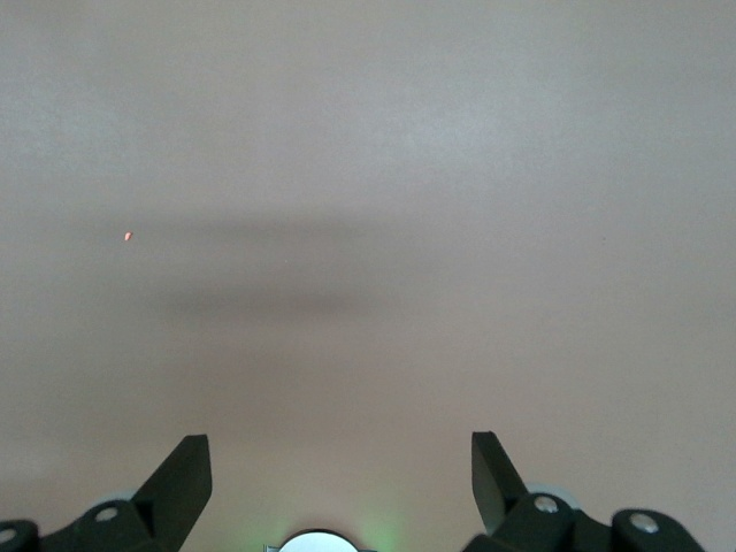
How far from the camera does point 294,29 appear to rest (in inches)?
21.38

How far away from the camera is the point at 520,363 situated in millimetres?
646

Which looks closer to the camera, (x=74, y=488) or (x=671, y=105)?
(x=671, y=105)

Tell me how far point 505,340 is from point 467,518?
1.009ft

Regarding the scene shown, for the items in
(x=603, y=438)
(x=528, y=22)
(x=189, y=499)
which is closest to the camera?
(x=189, y=499)

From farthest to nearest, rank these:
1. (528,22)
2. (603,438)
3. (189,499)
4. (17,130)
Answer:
(603,438), (17,130), (528,22), (189,499)

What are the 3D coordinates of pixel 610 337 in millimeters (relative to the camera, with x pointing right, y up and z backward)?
(343, -86, -635)

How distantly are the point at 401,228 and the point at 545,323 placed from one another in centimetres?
24.7

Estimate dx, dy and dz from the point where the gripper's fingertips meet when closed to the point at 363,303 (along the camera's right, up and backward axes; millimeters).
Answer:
(1, 24, -463)

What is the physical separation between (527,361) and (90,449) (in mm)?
684

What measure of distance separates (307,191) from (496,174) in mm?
249

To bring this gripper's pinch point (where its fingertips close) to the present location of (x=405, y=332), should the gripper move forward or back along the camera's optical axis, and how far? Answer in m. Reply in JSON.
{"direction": "forward", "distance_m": 0.474}

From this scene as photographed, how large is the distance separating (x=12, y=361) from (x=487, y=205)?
72.5 cm

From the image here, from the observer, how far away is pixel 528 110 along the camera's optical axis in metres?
0.56

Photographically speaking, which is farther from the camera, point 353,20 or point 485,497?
point 353,20

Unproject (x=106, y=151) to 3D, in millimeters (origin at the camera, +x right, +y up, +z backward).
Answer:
(-349, 167, -581)

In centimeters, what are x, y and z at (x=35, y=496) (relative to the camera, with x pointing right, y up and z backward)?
(-54.1, -35.2, -71.1)

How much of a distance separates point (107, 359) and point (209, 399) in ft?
0.53

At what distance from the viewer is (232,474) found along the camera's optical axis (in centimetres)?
69.8

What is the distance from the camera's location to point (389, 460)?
2.257 feet

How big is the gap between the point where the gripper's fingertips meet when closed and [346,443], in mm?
554

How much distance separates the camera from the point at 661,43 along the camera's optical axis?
21.27 inches

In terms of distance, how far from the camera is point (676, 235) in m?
0.60

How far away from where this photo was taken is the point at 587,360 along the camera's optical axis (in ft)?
2.11

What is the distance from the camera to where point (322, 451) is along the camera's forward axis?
2.249 feet

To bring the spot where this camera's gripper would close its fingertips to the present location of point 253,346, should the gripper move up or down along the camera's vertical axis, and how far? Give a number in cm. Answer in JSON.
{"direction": "down", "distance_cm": 4.0}

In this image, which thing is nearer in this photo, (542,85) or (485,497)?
(485,497)
